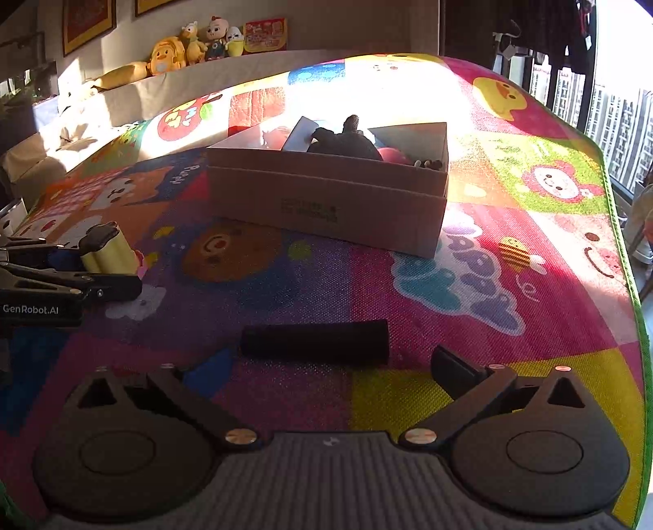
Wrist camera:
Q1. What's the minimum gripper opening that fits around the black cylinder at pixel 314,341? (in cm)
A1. 2.1 cm

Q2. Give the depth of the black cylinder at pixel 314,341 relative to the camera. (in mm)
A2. Somewhere near 150 mm.

